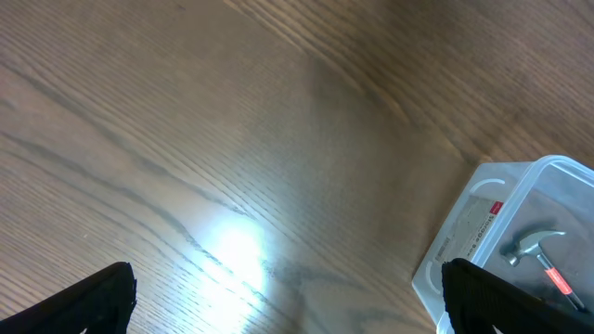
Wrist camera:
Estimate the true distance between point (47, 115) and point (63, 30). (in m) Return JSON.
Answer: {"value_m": 0.096}
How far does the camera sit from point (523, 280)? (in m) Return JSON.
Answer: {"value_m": 0.342}
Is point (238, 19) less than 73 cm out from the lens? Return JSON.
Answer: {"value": true}
